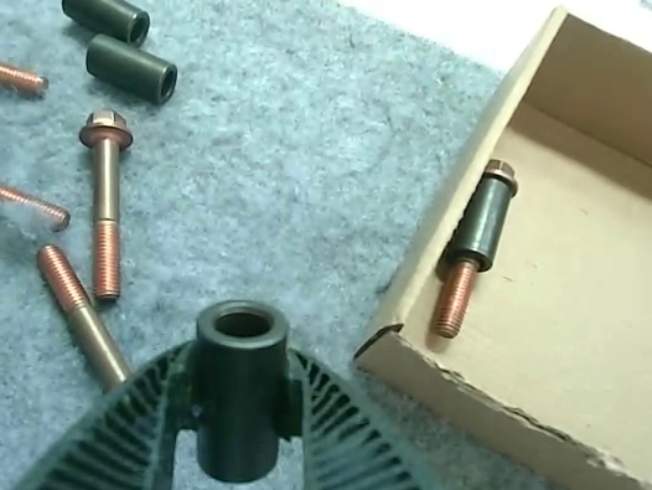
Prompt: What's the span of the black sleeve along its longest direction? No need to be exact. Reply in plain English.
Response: Measured along its longest side, the black sleeve is about 38 millimeters.

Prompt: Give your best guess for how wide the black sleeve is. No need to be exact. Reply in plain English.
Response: For the black sleeve, the width is 20 millimeters.

